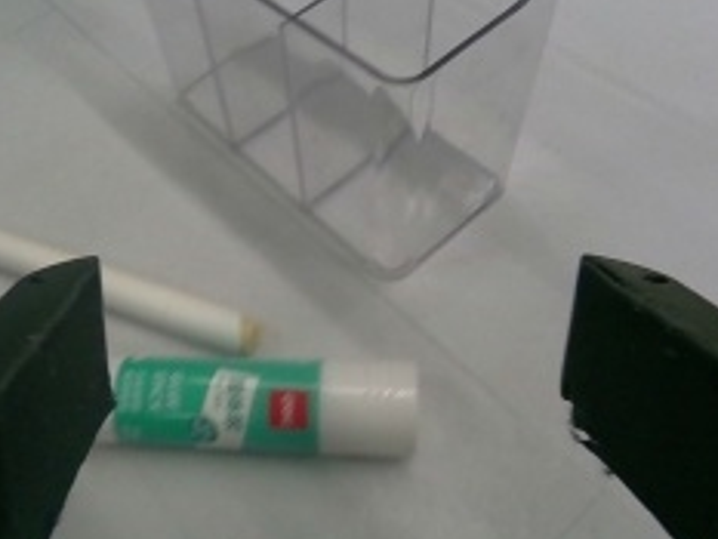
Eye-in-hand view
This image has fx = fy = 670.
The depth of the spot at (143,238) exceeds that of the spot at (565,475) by 4.3cm.
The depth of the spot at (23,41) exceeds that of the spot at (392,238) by 7.7cm.
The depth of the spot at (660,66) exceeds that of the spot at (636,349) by 18.3cm.
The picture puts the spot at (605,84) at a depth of 26.8cm.
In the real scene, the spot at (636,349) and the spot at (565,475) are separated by 11.1cm, point to point.
